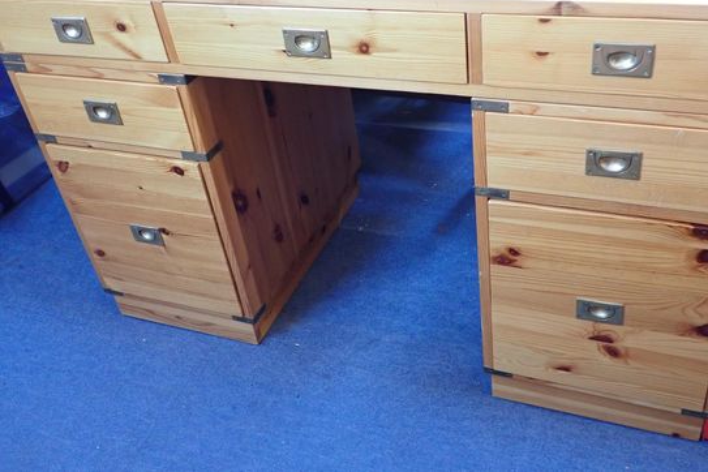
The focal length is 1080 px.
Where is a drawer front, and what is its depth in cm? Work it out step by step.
Position in the image: (343, 41)
Endpoints: (171, 30), (466, 51)
Apparent size = sqrt((466 - 171)**2 + (51 - 30)**2) = 296 px
Physical size ~ 47.4 cm
Depth = focal length * physical size / apparent size = 1080 * 47.4 / 296 = 172.9 cm
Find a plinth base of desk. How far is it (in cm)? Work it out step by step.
Position in the image: (228, 321)
Endpoints: (129, 316), (356, 193)
Apparent size = sqrt((356 - 129)**2 + (316 - 193)**2) = 258 px
Physical size ~ 55.4 cm
Depth = focal length * physical size / apparent size = 1080 * 55.4 / 258 = 231.9 cm
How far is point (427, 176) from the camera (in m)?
2.789
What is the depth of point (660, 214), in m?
1.700
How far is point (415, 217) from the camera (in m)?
2.620
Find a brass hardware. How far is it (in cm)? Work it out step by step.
Position in the image: (622, 60)
Endpoints: (592, 59), (653, 60)
Apparent size = sqrt((653 - 592)**2 + (60 - 59)**2) = 61 px
Physical size ~ 9.0 cm
Depth = focal length * physical size / apparent size = 1080 * 9.0 / 61 = 159.3 cm
